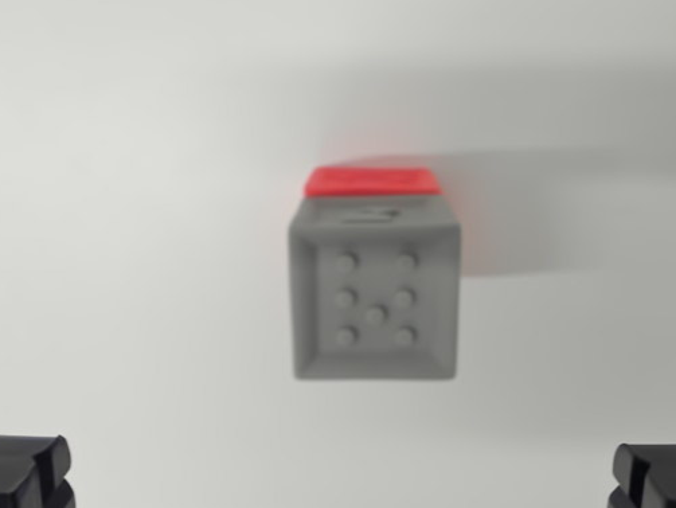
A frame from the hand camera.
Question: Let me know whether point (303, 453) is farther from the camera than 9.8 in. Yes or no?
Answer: Yes

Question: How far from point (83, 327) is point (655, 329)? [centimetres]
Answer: 28 cm

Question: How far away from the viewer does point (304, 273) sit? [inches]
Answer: 9 in

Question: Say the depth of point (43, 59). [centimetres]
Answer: 31 cm

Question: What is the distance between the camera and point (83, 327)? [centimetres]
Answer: 34 cm

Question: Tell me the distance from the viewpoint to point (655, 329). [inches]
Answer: 13 in

